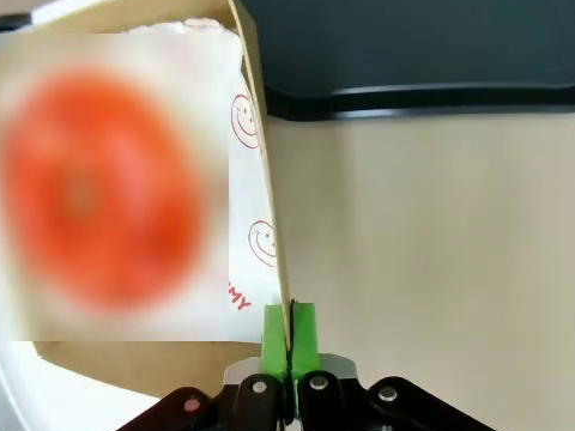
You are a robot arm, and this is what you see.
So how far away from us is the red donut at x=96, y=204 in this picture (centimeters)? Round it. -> About 15 centimeters.
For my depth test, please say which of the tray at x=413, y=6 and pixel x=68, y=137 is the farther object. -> The tray at x=413, y=6.
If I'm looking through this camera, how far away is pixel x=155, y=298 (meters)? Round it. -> About 0.16 meters.
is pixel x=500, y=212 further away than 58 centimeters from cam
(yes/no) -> No.
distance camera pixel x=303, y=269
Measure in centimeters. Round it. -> About 29 centimeters.
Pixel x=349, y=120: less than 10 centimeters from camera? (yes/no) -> No.
